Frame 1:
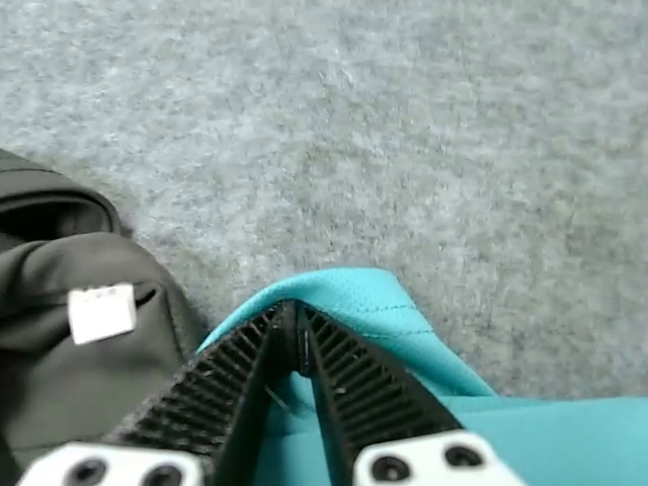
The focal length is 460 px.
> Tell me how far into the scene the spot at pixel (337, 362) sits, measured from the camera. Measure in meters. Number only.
0.103
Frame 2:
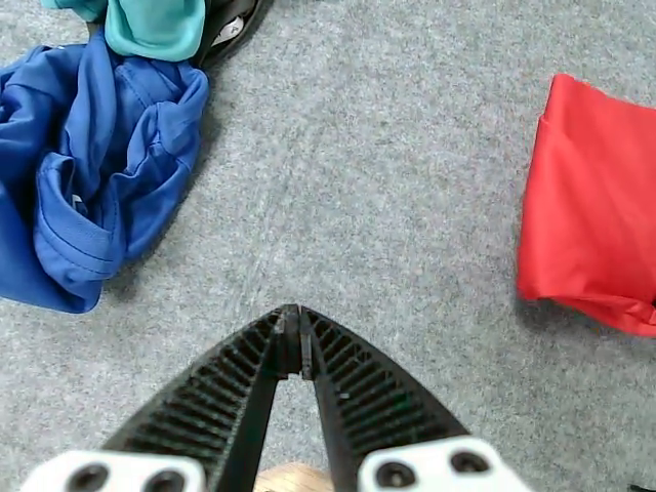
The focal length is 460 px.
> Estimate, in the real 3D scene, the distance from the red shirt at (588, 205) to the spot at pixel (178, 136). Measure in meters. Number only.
0.250
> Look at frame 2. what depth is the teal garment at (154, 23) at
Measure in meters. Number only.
0.259
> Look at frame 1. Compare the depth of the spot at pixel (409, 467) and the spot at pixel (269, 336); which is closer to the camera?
spot at pixel (409, 467)
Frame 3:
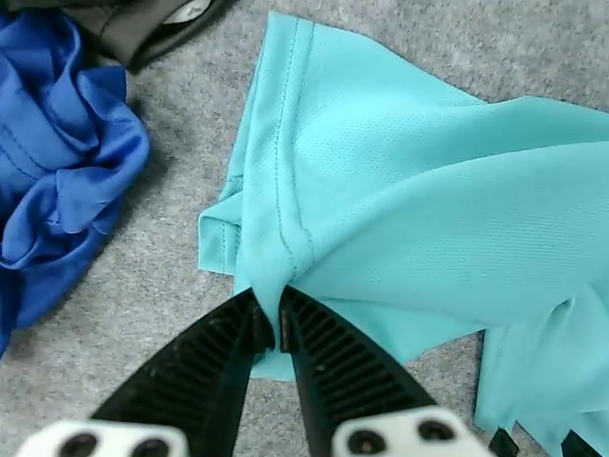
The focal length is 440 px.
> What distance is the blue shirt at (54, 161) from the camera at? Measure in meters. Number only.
0.153
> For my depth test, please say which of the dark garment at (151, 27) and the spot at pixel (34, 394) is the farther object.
spot at pixel (34, 394)
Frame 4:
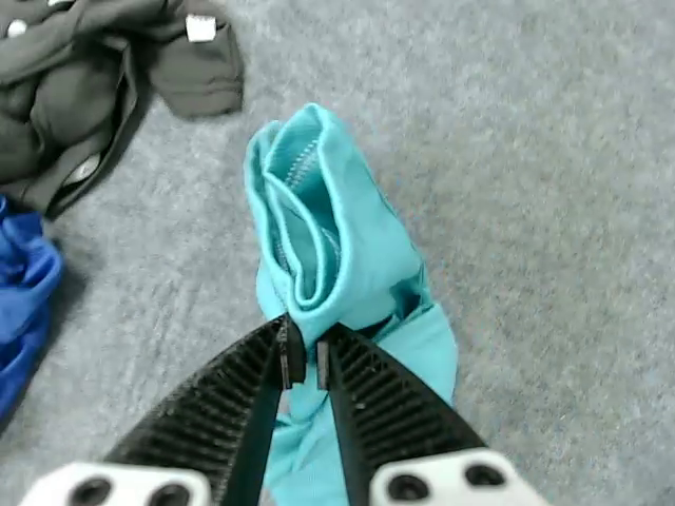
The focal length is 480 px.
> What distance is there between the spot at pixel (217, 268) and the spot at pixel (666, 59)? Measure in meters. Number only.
0.314
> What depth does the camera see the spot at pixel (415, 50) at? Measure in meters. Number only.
0.297
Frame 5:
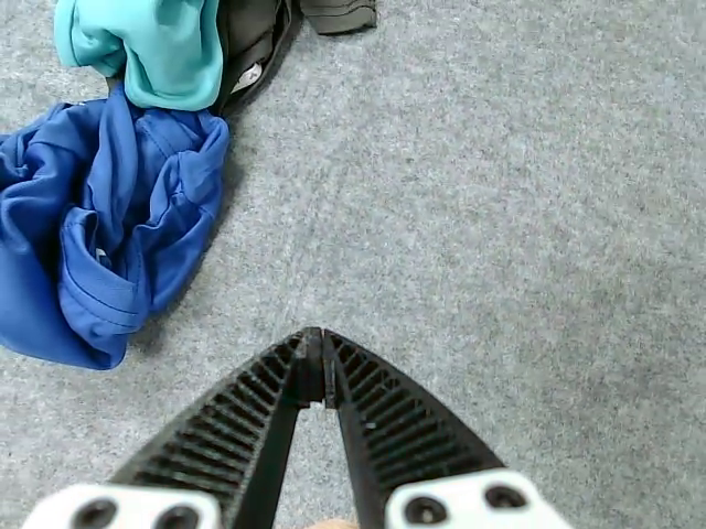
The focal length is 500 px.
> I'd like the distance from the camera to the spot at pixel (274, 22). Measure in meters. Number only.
0.324
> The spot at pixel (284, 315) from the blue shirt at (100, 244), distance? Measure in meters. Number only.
0.112
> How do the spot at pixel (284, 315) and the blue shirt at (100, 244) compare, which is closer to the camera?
blue shirt at (100, 244)
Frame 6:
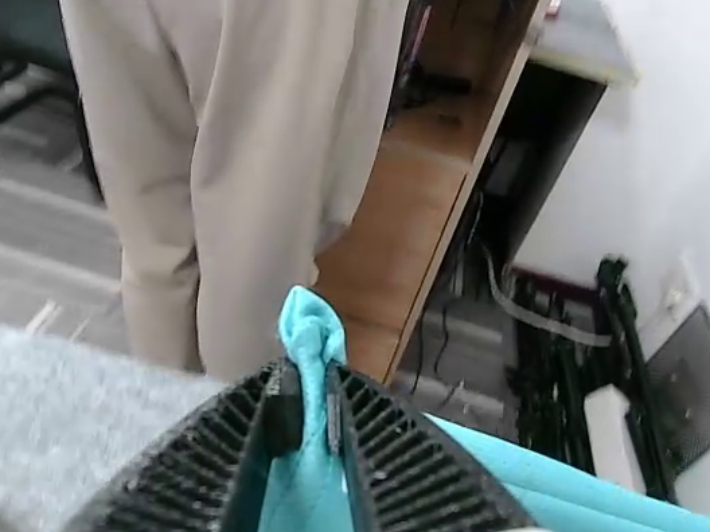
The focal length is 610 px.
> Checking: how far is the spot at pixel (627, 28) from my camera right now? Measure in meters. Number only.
1.319
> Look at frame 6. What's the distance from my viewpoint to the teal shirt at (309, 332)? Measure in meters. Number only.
0.140
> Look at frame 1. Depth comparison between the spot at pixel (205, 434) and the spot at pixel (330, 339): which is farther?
spot at pixel (330, 339)
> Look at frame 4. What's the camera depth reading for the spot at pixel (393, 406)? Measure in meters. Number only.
0.095
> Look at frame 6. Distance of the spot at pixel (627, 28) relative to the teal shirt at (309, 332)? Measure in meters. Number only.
1.411
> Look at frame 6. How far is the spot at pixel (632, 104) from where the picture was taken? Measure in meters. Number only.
1.339
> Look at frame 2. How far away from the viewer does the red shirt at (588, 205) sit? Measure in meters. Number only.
0.280
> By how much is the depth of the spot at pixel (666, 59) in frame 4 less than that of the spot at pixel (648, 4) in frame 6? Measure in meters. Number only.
0.970
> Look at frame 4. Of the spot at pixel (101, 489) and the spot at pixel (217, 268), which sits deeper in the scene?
spot at pixel (217, 268)
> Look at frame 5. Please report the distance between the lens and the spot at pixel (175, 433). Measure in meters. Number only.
0.091
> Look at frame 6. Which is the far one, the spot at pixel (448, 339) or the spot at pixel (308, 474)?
spot at pixel (448, 339)
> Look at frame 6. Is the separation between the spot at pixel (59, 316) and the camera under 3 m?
yes
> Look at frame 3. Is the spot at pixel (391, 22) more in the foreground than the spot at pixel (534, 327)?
yes
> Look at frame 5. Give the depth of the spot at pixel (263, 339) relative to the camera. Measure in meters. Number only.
0.313
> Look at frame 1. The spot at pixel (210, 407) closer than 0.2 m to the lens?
yes
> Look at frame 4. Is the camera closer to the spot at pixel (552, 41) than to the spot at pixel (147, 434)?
no
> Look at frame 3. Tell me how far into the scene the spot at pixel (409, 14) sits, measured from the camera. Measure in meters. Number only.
0.172
